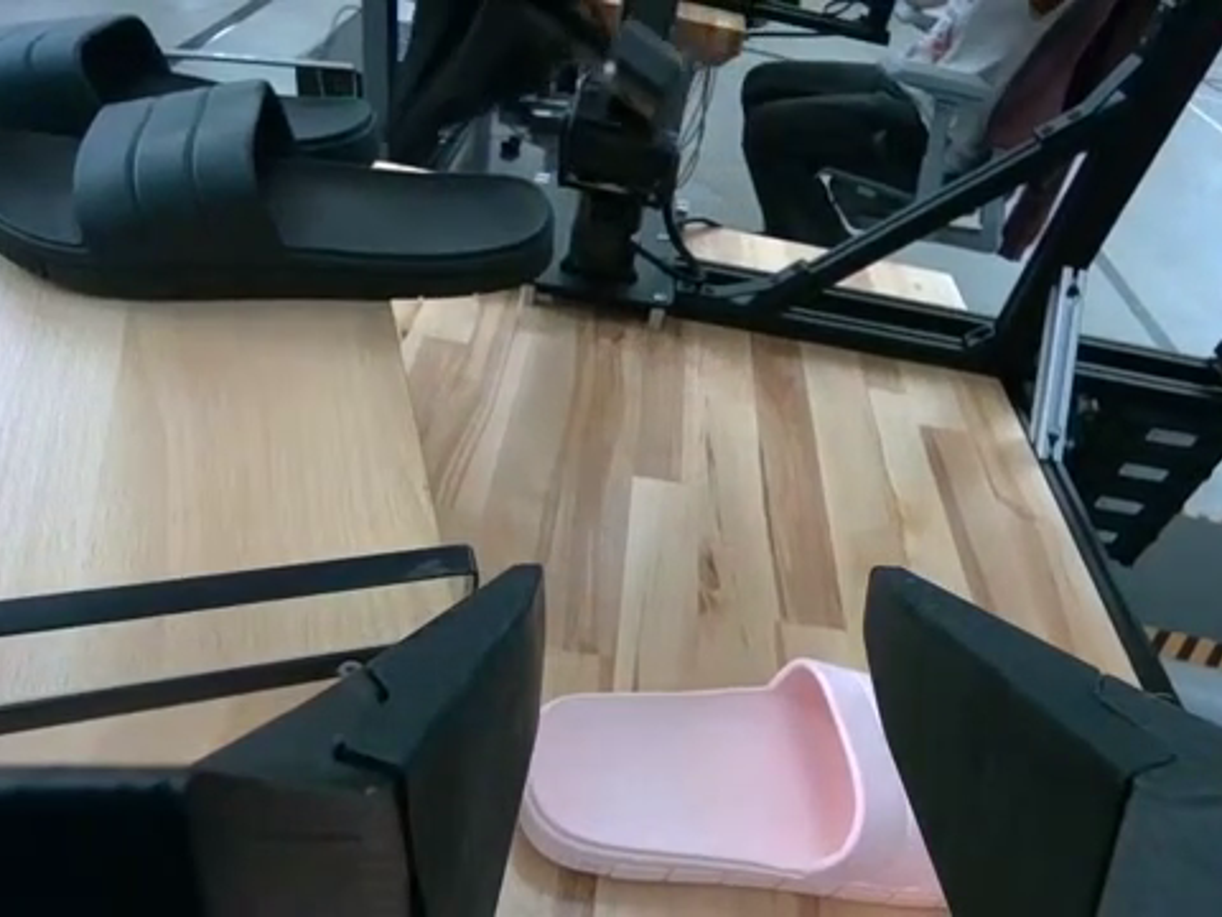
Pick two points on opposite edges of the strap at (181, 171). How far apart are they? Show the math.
Real span ≈ 6.8 cm
Opposite edges: (75, 171), (258, 171)
Apparent span = 258 − 75 = 183 px
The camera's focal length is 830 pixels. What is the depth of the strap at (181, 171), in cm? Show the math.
Depth = focal length × real span ÷ apparent span = 830 × 6.8 ÷ 183 = 30.8 cm
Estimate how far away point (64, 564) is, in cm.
25.1
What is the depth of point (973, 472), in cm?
61.9
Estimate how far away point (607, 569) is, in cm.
48.5
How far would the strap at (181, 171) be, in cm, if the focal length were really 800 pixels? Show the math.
Depth = focal length × real span ÷ apparent span = 800 × 6.8 ÷ 183 = 29.7 cm
